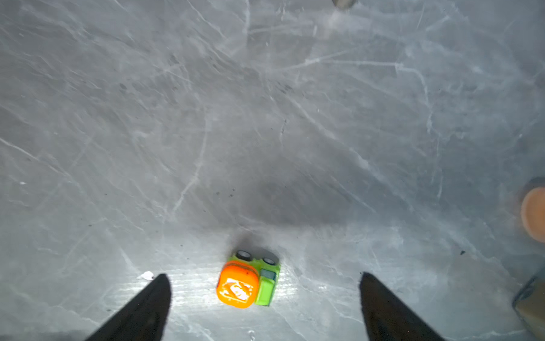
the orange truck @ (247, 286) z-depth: 5.8 inches
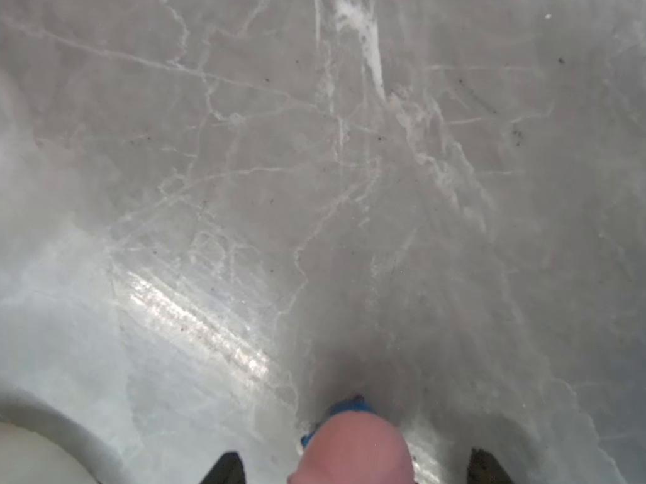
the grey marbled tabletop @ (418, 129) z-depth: 5.2 inches
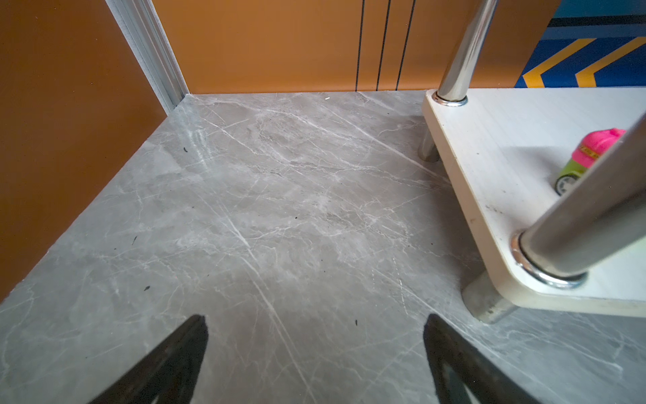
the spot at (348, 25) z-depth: 13.9 inches
